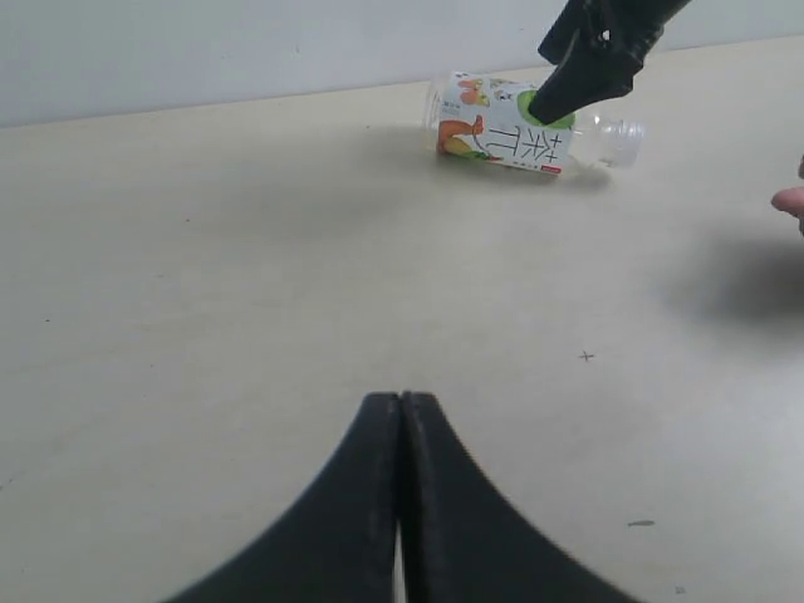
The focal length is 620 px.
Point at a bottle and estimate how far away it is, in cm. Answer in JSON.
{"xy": [479, 118], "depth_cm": 50.7}
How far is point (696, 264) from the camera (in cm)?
46.0
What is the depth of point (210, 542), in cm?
28.6
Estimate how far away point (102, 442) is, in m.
0.32
